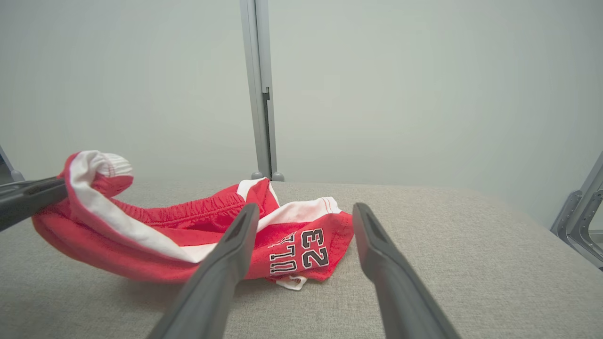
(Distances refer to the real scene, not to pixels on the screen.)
The segment joining the point at (262, 148) and the point at (194, 116) has a length of 0.222 m.
The range from the camera to the point at (262, 148) is 0.746 m.
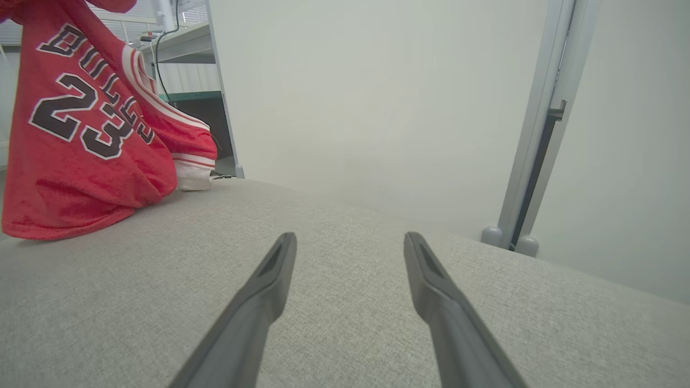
The segment joining the grey post at (533, 135) and the garment at (81, 140) has a length of 0.683 m.
The range from the camera to the garment at (81, 140) is 0.298 m.
